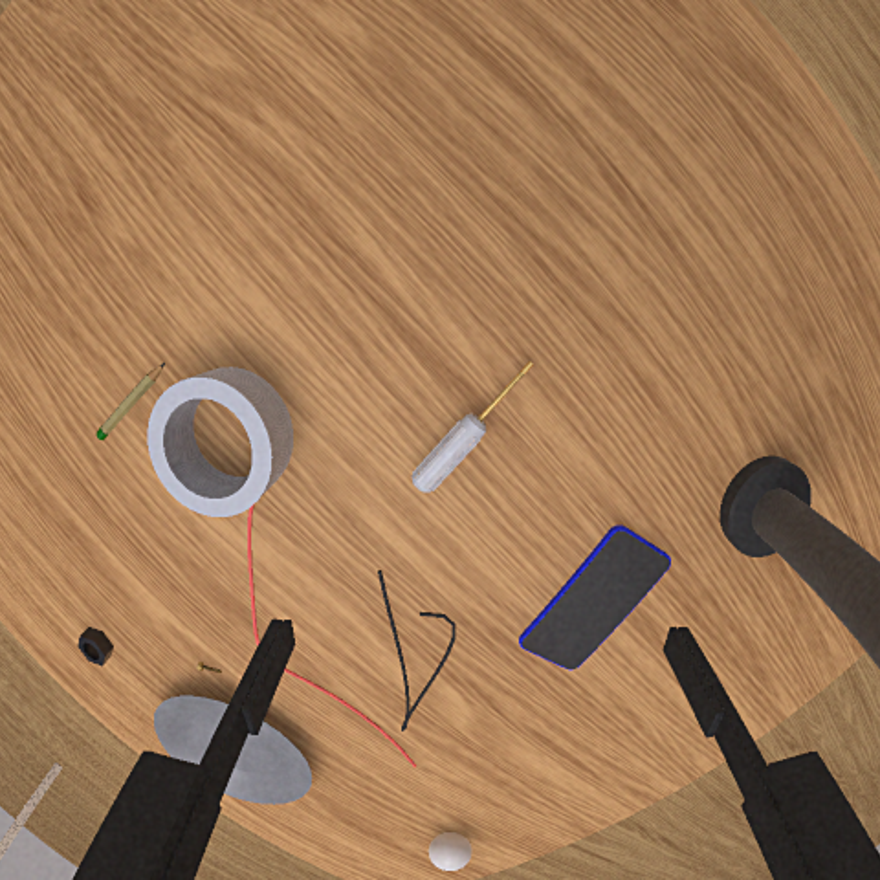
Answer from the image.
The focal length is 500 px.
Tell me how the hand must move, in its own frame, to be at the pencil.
Left by 285 mm / up by 16 mm / forward by 245 mm
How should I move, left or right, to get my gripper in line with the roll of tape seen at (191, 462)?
Left
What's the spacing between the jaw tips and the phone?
Approx. 307 mm
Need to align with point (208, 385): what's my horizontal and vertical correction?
Left by 181 mm / up by 35 mm
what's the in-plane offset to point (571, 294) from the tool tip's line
Right by 73 mm / up by 91 mm
